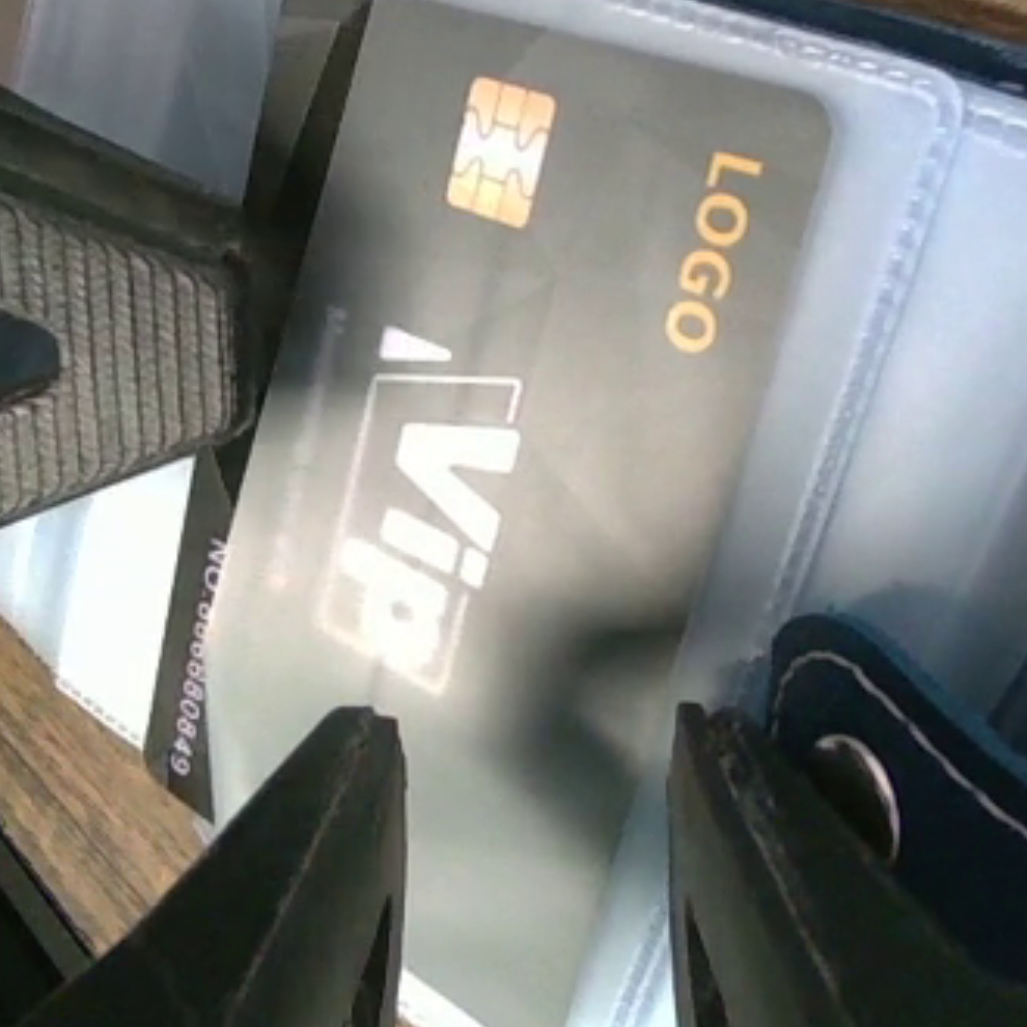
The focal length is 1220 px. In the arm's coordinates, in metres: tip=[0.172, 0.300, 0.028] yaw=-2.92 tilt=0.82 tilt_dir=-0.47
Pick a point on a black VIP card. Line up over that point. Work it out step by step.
Black VIP card: pixel (543, 306)
Where the gripper would land: (580, 768)
Error right in the image ≈ -0.001 m
Error up in the image ≈ 0.037 m
Image right, in the arm's axes = (cos(yaw), sin(yaw)) = (cos(-2.92), sin(-2.92)) = (-0.976, -0.220)
Image up, in the arm's axes = (-sin(yaw), cos(yaw)) = (0.220, -0.976)
Move = error right × image right + error up × image up = -0.001 × (-0.976, -0.220) + 0.037 × (0.220, -0.976) = (0.009, -0.036) m
New position = tip + move = (0.172, 0.300) + (0.009, -0.036) = (0.181, 0.264) m
Distance to move = √(0.009² + (-0.036)²) = 0.037 m
Lined up before moving (within 0.02 m)? 0.037 ≥ 0.02, so no
